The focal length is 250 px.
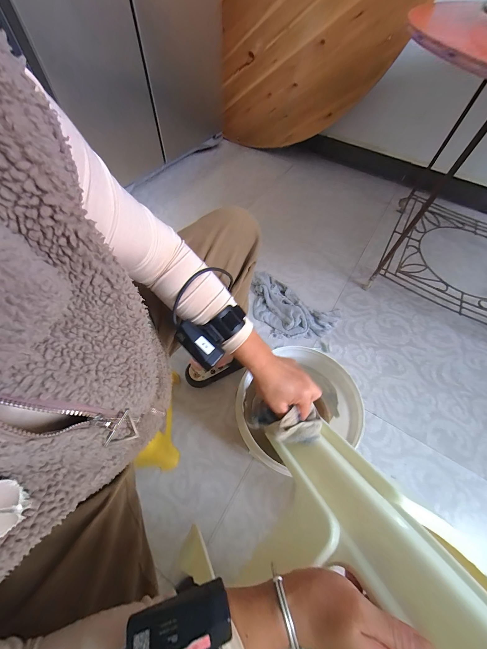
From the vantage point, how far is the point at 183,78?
129.6 centimetres

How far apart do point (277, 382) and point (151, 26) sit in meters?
1.782

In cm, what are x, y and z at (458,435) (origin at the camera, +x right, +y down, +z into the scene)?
(61.4, 31.9, 70.7)

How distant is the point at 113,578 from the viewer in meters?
0.263

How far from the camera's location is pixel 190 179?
3.879 feet

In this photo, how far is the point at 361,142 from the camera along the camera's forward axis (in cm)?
130.6

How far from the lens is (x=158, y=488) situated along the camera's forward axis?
61.3 cm

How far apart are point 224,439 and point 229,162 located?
53.96 inches

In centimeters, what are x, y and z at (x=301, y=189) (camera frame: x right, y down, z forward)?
(30.2, -69.9, 128.3)

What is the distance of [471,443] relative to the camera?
696mm

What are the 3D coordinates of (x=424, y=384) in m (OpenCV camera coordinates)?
(0.577, 0.191, 0.789)

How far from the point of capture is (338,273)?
1.011 metres

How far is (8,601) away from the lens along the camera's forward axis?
21.6 centimetres

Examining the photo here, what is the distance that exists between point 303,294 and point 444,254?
70.1 centimetres

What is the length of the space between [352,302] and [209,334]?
0.769 metres

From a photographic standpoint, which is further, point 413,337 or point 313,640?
point 413,337

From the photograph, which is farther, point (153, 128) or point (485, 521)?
point (153, 128)

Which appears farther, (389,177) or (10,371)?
(389,177)

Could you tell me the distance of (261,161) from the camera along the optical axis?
1411mm

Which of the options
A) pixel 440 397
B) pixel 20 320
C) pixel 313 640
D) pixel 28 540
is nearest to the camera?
pixel 20 320

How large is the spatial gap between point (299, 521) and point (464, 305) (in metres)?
0.895

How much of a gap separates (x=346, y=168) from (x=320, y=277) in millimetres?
845

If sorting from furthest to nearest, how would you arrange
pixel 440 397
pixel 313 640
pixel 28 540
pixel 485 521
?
pixel 440 397 > pixel 485 521 > pixel 313 640 > pixel 28 540
